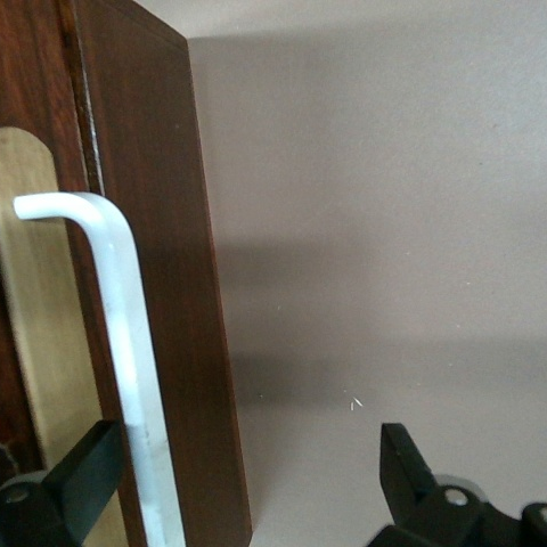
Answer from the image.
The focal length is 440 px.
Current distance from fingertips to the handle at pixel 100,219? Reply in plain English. Straight-line range from the fingertips to the handle at pixel 100,219: 9.6 centimetres.
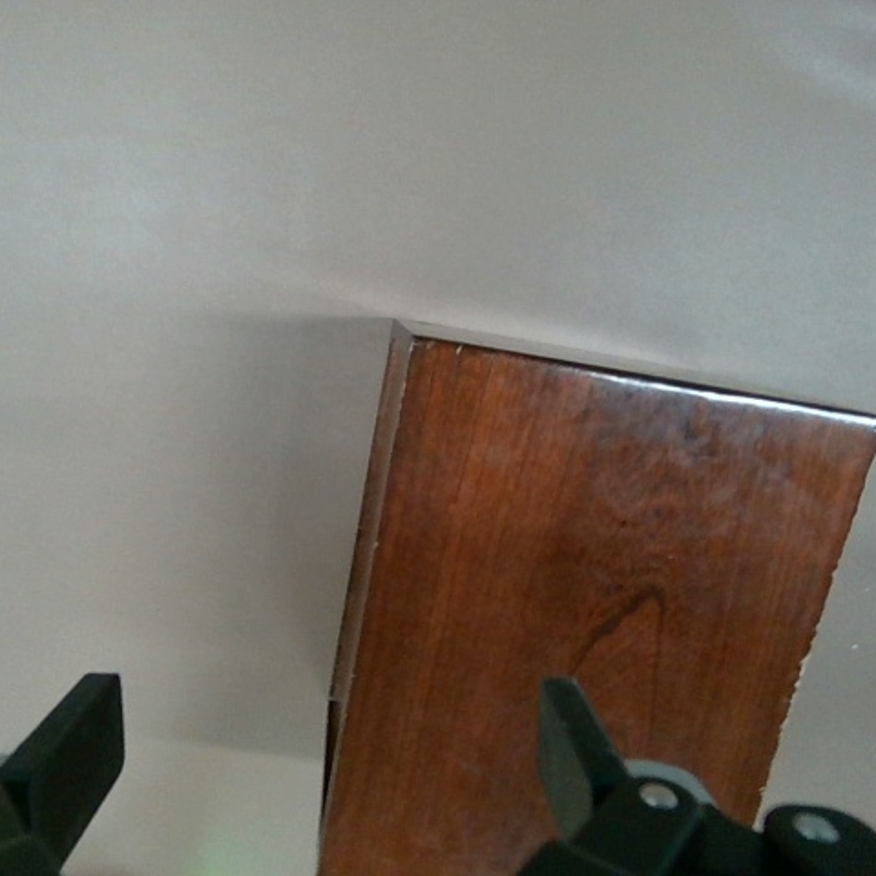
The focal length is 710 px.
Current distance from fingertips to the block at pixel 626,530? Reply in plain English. Straight-line range from the fingertips to the block at pixel 626,530: 26.5 centimetres.
